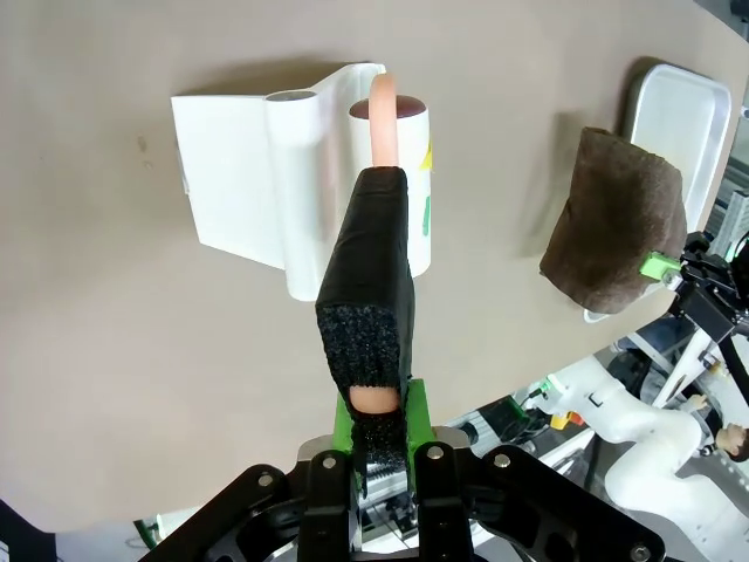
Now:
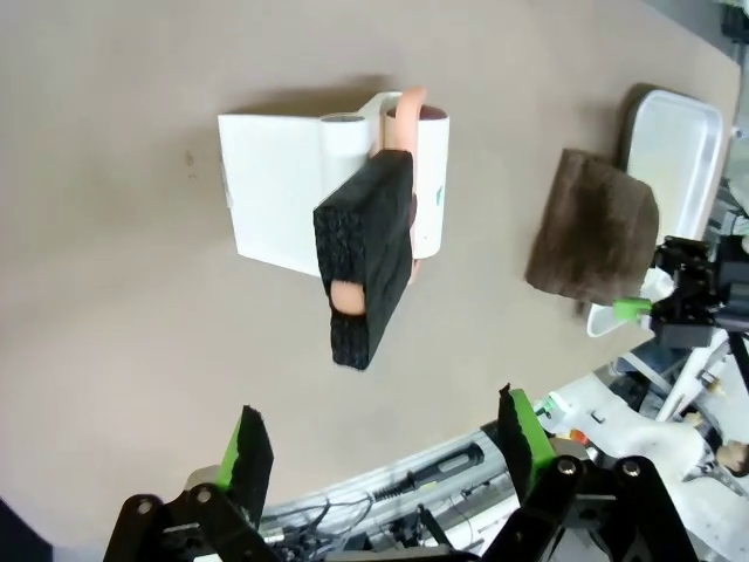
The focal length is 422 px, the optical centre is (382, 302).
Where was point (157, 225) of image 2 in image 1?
[114, 216]
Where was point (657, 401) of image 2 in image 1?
[659, 378]
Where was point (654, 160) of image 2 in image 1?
[660, 138]
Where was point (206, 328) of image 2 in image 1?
[173, 319]
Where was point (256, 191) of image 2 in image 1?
[212, 177]
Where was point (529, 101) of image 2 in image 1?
[521, 72]
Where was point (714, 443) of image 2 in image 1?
[714, 425]
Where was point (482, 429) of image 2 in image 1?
[478, 410]
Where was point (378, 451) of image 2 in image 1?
hidden
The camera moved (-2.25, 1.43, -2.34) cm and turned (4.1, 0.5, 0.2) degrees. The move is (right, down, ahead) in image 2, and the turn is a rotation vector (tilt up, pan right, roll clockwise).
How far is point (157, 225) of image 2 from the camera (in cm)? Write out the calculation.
Same point in image 1: (114, 216)
Lens distortion: too large to triangulate
Depth by eye ≈ 25.9 cm
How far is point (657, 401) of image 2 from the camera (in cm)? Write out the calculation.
Same point in image 1: (659, 378)
Lens distortion: too large to triangulate
Depth by eye ≈ 201.4 cm
